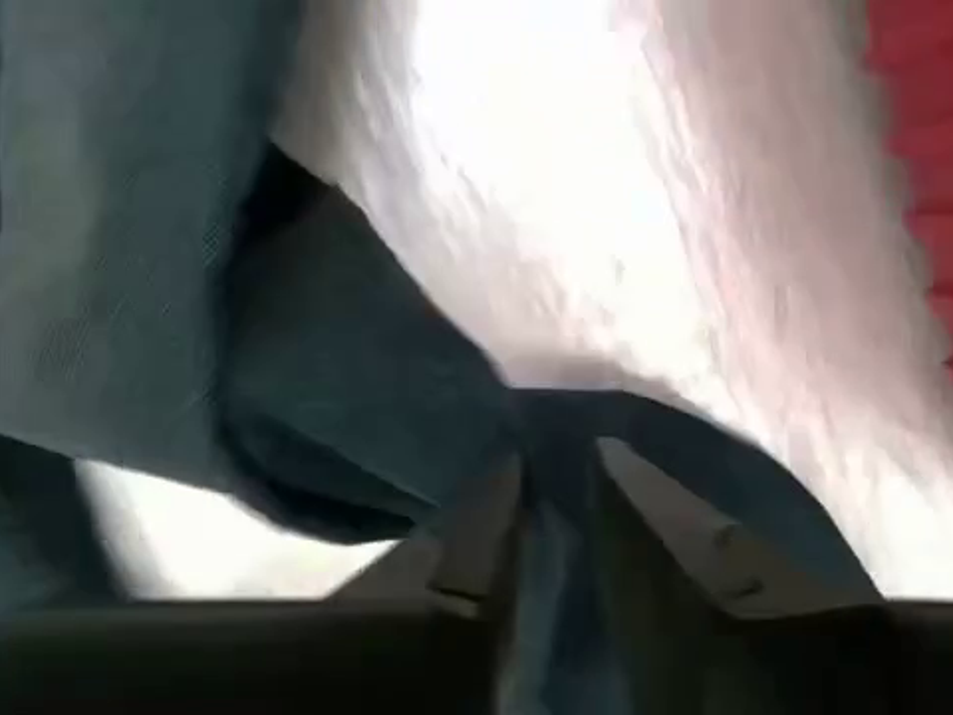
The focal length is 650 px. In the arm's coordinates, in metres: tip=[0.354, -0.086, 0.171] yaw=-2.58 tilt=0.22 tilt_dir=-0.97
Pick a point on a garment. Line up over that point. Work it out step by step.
Garment: at (304, 384)
Where the gripper would land: (521, 345)
Error right in the image ≈ -0.080 m
Error up in the image ≈ -0.010 m
Image right, in the arm's axes = (cos(yaw), sin(yaw)) = (cos(-2.58), sin(-2.58)) = (-0.846, -0.533)
Image up, in the arm's axes = (-sin(yaw), cos(yaw)) = (0.533, -0.846)
Move = error right × image right + error up × image up = -0.080 × (-0.846, -0.533) + (-0.010) × (0.533, -0.846) = (0.062, 0.051) m
New position = tip + move = (0.354, -0.086) + (0.062, 0.051) = (0.416, -0.035) m
Length of the move = √(0.062² + 0.051²) = 0.080 m
Already lined up (within 0.02 m)? 0.080 ≥ 0.02, so no
